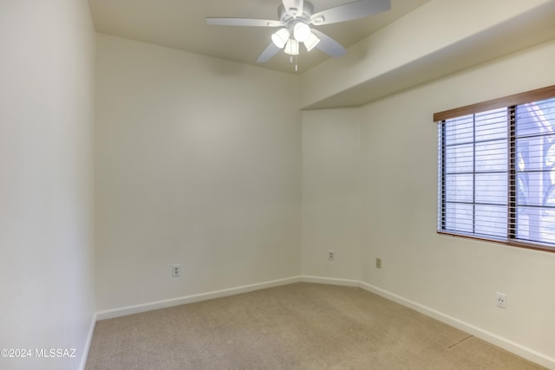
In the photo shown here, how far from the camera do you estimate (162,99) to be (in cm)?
298

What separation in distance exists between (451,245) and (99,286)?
3.28 metres

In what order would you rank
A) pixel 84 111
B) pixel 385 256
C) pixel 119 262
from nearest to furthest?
pixel 84 111 < pixel 119 262 < pixel 385 256

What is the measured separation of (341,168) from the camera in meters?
3.68

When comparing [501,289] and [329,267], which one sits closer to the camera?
[501,289]

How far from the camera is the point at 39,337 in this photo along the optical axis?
111 cm

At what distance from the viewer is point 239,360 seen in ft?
6.88

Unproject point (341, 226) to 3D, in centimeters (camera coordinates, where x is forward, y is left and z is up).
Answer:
(369, -81, -53)

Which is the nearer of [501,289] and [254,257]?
[501,289]

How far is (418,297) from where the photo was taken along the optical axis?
2.92 meters

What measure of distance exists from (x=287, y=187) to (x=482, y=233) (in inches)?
82.3

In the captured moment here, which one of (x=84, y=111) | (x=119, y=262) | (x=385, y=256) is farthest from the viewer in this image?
(x=385, y=256)

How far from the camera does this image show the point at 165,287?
3.00 metres

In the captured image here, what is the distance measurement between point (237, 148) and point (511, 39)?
8.43 feet

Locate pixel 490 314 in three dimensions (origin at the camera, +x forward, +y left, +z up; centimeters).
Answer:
(235, -173, -106)

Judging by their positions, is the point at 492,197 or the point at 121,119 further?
the point at 121,119

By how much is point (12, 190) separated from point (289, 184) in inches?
119

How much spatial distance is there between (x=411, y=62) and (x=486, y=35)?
0.52 meters

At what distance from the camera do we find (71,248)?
66.9 inches

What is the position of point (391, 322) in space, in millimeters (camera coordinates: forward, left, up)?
(2660, -1048, -1267)

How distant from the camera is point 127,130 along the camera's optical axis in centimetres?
282

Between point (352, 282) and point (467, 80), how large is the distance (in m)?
2.50

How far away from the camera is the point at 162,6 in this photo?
90.7 inches
